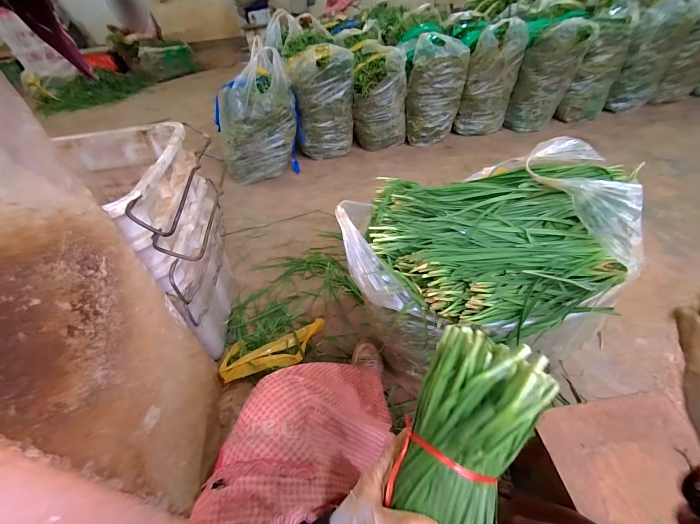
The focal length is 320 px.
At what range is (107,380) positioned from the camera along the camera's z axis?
1.522ft

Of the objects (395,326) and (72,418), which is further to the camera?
(395,326)

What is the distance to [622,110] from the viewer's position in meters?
1.720

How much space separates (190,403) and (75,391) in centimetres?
31.6

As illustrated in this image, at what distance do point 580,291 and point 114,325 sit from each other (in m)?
0.768

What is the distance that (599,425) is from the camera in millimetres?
553

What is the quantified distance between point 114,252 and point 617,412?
3.058ft

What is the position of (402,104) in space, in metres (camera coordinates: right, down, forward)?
(0.266, -0.795, 1.612)

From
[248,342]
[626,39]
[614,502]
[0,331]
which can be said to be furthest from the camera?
[626,39]

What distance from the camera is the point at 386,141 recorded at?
5.645 ft

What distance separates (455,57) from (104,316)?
1.714 meters

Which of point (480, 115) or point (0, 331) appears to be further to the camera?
point (480, 115)

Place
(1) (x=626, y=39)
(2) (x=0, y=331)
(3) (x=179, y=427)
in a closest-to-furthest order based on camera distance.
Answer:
1. (2) (x=0, y=331)
2. (3) (x=179, y=427)
3. (1) (x=626, y=39)

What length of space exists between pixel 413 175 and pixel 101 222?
4.444ft

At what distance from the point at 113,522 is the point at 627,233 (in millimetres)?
964

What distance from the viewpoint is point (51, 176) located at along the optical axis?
44.8 centimetres

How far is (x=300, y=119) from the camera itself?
1.611 metres

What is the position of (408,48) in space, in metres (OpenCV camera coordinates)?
(0.294, -1.073, 1.607)

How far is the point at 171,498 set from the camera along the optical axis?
1.812 feet

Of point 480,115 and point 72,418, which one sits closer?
point 72,418

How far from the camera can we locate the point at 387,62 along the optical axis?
58.50 inches

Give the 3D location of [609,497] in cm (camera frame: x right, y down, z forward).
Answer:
(38.9, 35.3, 48.0)

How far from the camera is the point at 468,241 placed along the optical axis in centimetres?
58.6
